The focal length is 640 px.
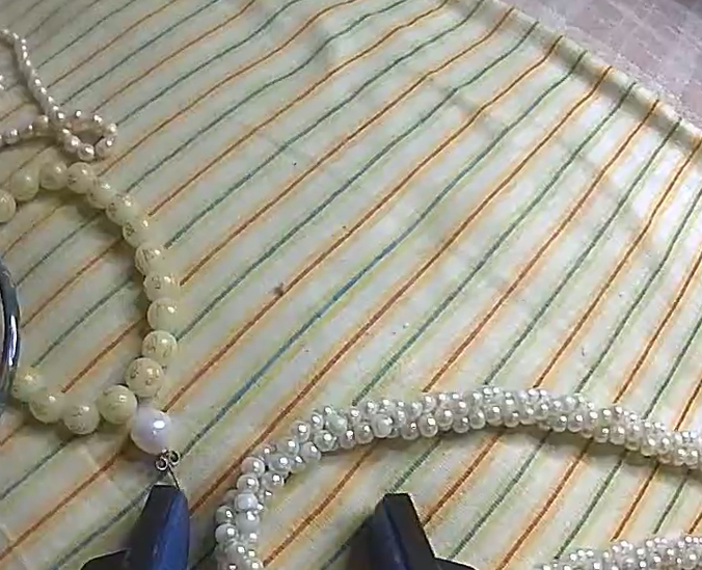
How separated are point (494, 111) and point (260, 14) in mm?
76

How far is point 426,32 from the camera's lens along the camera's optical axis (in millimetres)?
189

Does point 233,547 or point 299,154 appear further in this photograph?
point 299,154

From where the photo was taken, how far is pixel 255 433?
0.124 metres

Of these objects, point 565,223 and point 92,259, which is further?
point 565,223

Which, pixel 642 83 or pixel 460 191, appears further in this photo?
pixel 642 83

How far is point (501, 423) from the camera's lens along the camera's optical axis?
0.131 meters

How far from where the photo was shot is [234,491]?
11.5 centimetres

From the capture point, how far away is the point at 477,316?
145 millimetres

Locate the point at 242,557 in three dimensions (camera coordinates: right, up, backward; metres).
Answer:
(-0.019, -0.049, -0.107)

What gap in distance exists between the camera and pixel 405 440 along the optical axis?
129mm

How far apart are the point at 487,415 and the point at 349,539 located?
0.038 m

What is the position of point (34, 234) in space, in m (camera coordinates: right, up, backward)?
(-0.074, 0.013, -0.138)

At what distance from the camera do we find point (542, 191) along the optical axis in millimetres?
165

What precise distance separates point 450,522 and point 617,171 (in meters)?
0.112

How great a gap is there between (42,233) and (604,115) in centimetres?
16.4

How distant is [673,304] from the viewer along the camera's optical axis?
15.7 centimetres

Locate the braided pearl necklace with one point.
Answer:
(579, 423)
